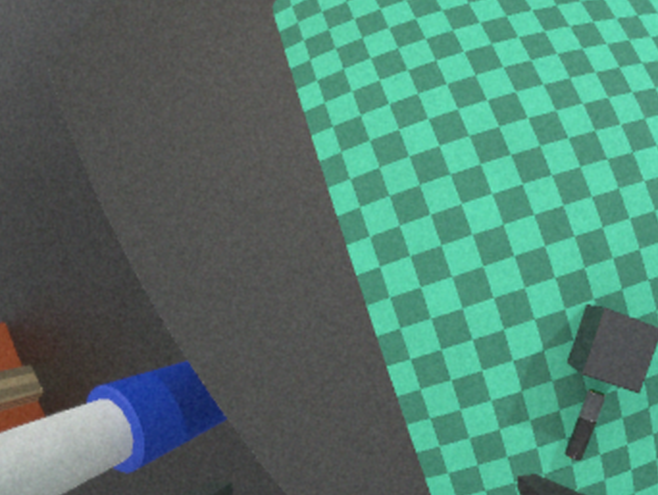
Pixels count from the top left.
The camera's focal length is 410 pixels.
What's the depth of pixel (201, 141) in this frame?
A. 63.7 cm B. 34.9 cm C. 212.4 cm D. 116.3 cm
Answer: B
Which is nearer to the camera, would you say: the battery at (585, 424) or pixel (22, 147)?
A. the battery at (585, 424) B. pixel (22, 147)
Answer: A
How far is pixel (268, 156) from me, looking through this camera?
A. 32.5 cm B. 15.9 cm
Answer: A
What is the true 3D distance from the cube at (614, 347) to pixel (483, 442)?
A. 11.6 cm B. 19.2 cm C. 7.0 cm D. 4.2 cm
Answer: A
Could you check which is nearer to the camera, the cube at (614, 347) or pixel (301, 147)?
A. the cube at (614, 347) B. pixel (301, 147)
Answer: A
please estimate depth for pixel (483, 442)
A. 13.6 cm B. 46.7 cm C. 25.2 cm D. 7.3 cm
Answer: C
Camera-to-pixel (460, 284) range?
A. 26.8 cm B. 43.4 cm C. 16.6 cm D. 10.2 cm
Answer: A
